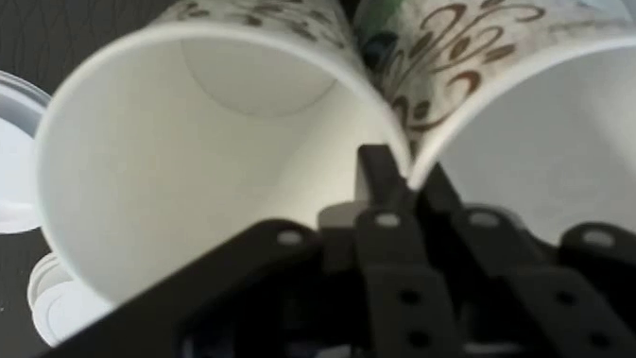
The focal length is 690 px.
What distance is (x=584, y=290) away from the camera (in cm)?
10.4

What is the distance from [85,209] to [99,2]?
0.098m

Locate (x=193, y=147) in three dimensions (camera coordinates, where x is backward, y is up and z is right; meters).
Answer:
(-0.250, 0.011, -0.046)

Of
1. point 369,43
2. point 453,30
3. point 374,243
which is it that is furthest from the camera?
point 369,43

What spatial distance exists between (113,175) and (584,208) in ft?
0.480

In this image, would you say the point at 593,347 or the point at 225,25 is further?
the point at 225,25

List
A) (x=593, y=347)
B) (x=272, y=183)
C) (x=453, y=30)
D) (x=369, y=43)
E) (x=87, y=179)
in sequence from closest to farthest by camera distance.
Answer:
1. (x=593, y=347)
2. (x=453, y=30)
3. (x=87, y=179)
4. (x=369, y=43)
5. (x=272, y=183)

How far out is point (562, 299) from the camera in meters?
0.102

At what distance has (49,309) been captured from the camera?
354 millimetres

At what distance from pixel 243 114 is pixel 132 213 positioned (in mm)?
74

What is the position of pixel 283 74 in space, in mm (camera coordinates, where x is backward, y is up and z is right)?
(-261, 40, -13)

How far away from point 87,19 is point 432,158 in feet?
0.561

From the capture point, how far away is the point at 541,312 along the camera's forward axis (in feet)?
0.324

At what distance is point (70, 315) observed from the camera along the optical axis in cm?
35.4

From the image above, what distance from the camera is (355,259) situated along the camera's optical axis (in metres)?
0.120

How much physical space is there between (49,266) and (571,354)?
1.021ft

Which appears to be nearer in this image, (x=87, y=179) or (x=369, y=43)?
(x=87, y=179)

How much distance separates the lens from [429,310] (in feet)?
0.321

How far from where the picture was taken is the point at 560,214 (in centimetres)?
22.7

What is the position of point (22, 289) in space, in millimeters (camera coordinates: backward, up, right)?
(-371, -60, -160)

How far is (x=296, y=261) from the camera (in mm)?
115

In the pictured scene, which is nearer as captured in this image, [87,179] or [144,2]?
[87,179]

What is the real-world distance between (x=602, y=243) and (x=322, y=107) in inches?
6.05
